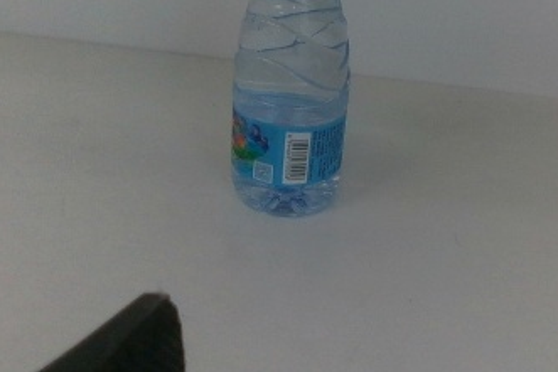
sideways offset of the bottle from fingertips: left 5.2 centimeters
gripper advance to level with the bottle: 30.3 centimeters
